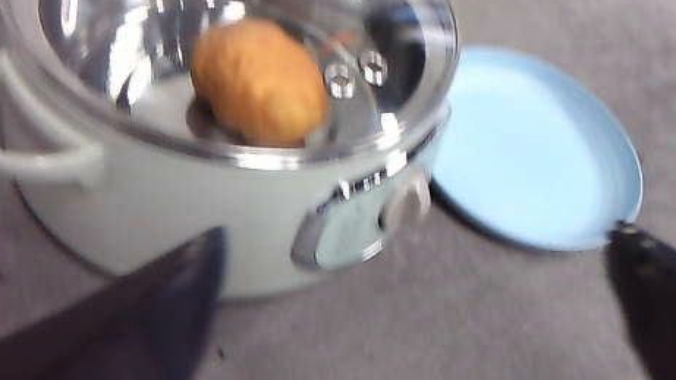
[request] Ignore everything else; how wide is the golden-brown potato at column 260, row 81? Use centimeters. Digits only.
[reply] 6.5
